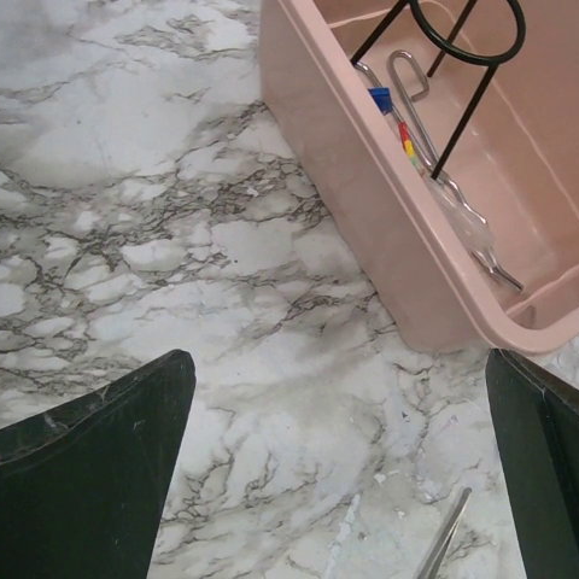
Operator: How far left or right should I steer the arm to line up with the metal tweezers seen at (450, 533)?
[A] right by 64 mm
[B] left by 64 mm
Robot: A
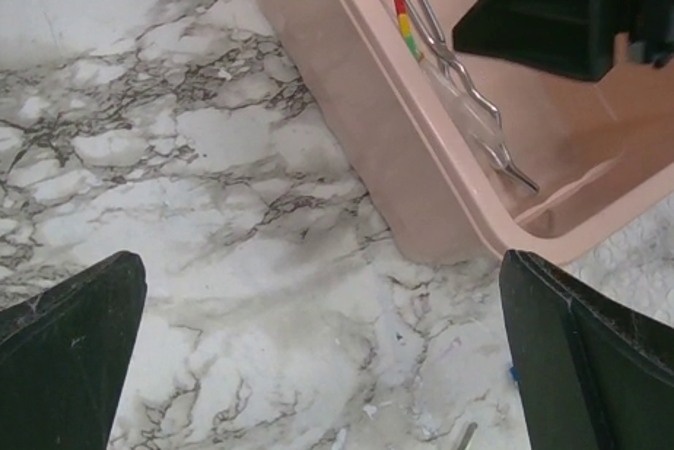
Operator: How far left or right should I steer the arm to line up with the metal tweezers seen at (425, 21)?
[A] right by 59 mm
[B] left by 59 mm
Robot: A
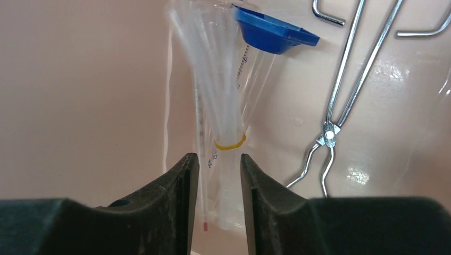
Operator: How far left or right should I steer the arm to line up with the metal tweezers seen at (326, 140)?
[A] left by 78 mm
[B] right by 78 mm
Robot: B
